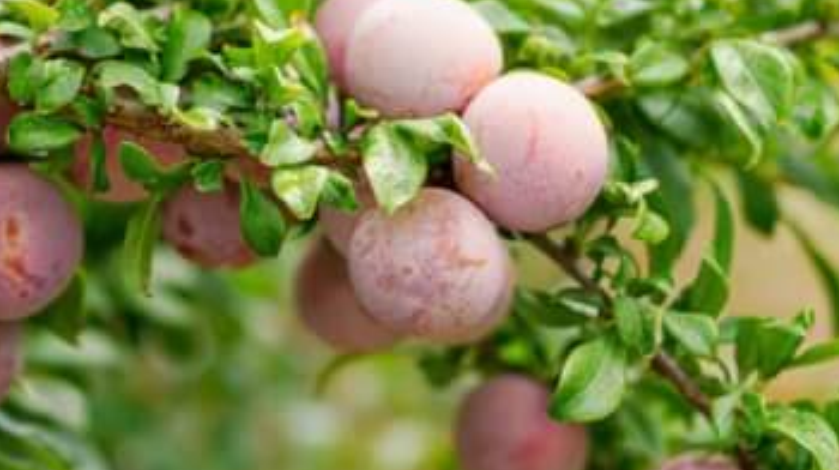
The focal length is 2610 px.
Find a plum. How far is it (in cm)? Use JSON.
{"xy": [20, 245], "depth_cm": 69.3}
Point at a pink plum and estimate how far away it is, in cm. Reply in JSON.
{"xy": [533, 152], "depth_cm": 66.5}
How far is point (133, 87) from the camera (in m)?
0.663
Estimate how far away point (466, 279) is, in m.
0.669
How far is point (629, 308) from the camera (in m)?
0.681
